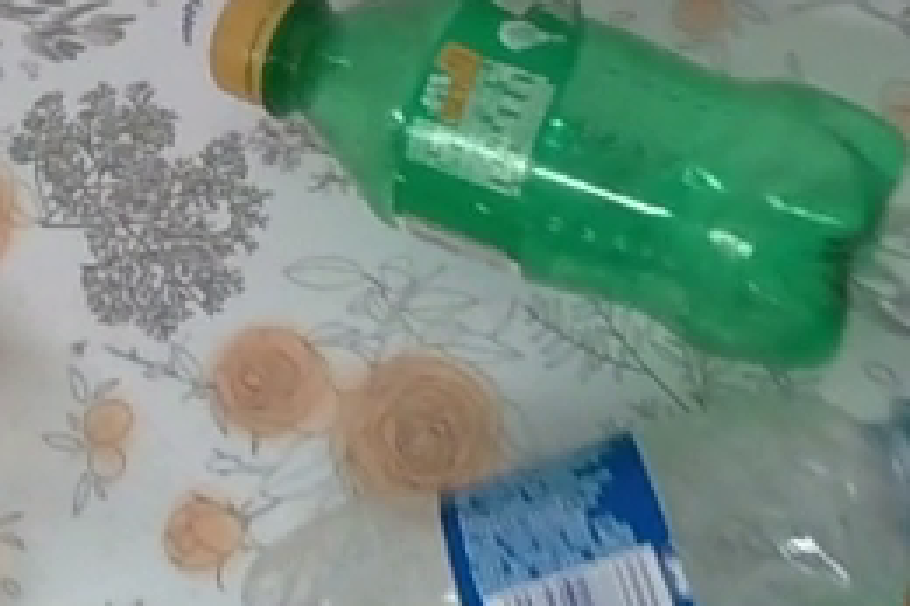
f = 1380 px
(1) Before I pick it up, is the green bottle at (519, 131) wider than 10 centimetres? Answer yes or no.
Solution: No.
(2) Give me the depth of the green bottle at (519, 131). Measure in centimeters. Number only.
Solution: 28.9
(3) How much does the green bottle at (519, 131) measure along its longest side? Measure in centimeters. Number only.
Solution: 15.4
